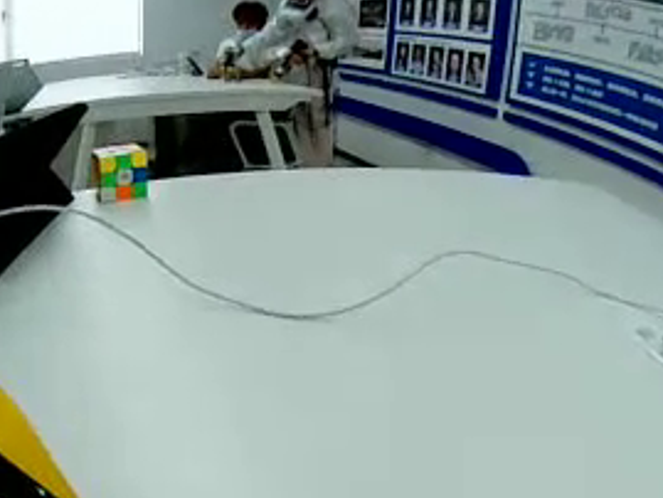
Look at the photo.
Distance from point (563,77) to point (390,494) in cm? Format: JSON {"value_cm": 263.1}
Note to self: check how much farther the puzzle cube at (119,168) is from the camera than point (62,279). [cm] Format: JSON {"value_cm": 17.9}
Point (513,11) is how far from the puzzle cube at (119,168) in cm? Format: JSON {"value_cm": 267.4}
Between point (114,474) and point (420,442), how far is it in cm? Format: JSON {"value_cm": 14.7}
Which has the lower depth value, point (563,77) or point (114,474)? Format: JSON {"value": "point (114,474)"}
Would point (390,494) be more than 40 centimeters from the camera in this shot? Format: JSON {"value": false}
Estimate how far point (398,464) lies from point (62,279) in the physical scene. [cm] Format: JSON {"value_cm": 29.2}
